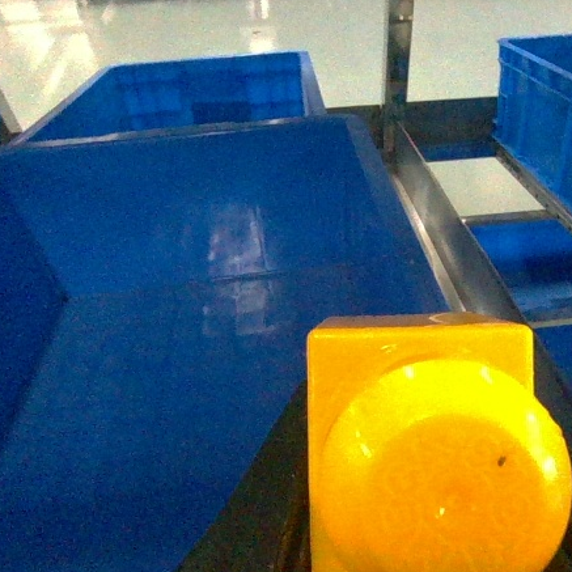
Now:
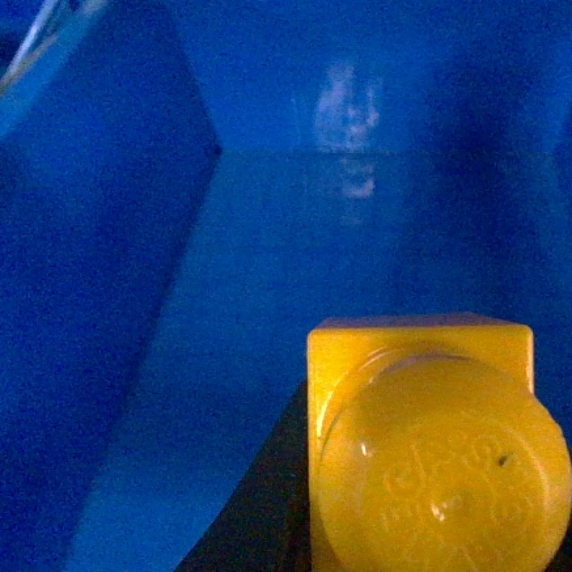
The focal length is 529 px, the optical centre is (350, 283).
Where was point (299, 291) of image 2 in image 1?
[136, 404]
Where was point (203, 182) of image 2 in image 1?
[49, 327]
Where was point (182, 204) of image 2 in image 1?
[28, 347]
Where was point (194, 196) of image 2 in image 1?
[40, 340]
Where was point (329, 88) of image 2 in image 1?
[154, 237]
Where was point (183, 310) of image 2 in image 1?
[28, 439]
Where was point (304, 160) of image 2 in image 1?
[142, 297]
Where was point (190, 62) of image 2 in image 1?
[31, 229]
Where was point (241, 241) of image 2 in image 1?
[84, 371]
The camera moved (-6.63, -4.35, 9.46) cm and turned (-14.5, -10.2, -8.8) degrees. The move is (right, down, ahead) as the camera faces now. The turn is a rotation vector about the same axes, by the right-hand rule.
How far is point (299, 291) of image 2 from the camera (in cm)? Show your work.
Match in image 1: (136, 404)
Lens distortion: small
Without the rotation = (136, 404) rotated by (14.5, 10.2, 8.8) degrees = (237, 241)
Disparity in x = 237 - 299 = -62 px
Pixels from centre = 237 - 350 = -113 px
Depth = (focal length * move right - pixels from centre * move ahead) / disparity = (529 * (-6.63) - (-113) * 9.46) / (-62) = (-3507.27 - (-1068.98)) / (-62) = -2438.29 / (-62) = 39.3 cm
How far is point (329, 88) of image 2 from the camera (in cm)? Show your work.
Match in image 1: (154, 237)
Lens distortion: small
Without the rotation = (154, 237) rotated by (14.5, 10.2, 8.8) degrees = (267, 78)
Disparity in x = 267 - 329 = -62 px
Pixels from centre = 267 - 350 = -83 px
Depth = (focal length * move right - pixels from centre * move ahead) / disparity = (529 * (-6.63) - (-83) * 9.46) / (-62) = (-3507.27 - (-785.18)) / (-62) = -2722.09 / (-62) = 43.9 cm
